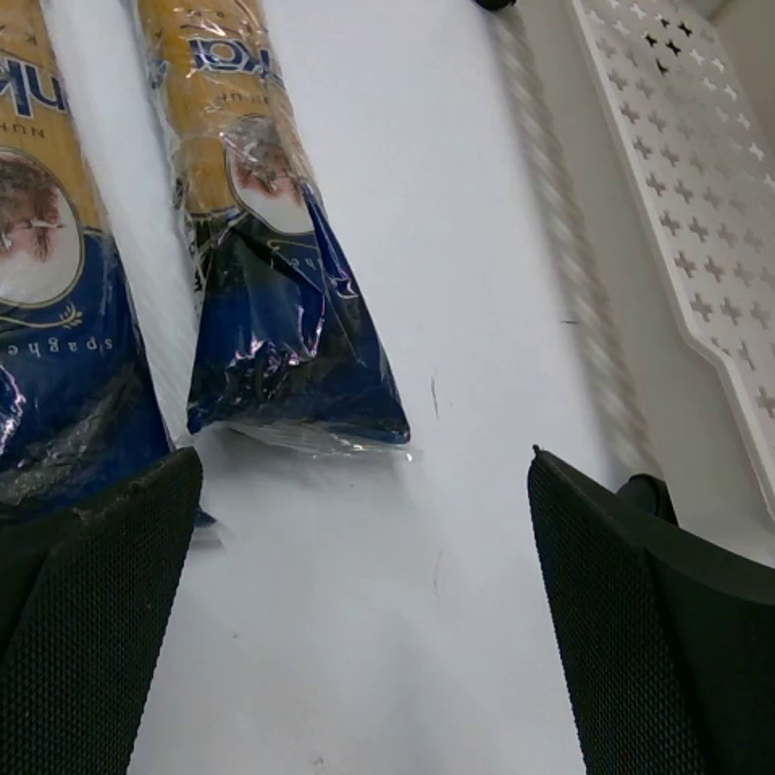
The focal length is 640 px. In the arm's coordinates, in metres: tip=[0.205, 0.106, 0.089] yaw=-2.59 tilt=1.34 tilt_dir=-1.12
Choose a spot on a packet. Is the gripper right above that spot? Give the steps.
Packet: at (8, 404)
Spot straight below the gripper: (278, 532)
Offset right in the picture ~ -0.083 m
Offset up in the picture ~ 0.019 m
Picture right, in the arm's axes = (cos(yaw), sin(yaw)) = (cos(-2.59), sin(-2.59)) = (-0.852, -0.524)
Picture up, in the arm's axes = (-sin(yaw), cos(yaw)) = (0.524, -0.852)
Move = offset right * picture right + offset up * picture up = -0.083 * (-0.852, -0.524) + 0.019 * (0.524, -0.852) = (0.081, 0.027) m
Goal = tip + move = (0.205, 0.106) + (0.081, 0.027) = (0.286, 0.133) m
Distance to move = sqrt(0.081**2 + 0.027**2) = 0.085 m
Lined up (within 0.02 m)? 0.085 >= 0.02, so no
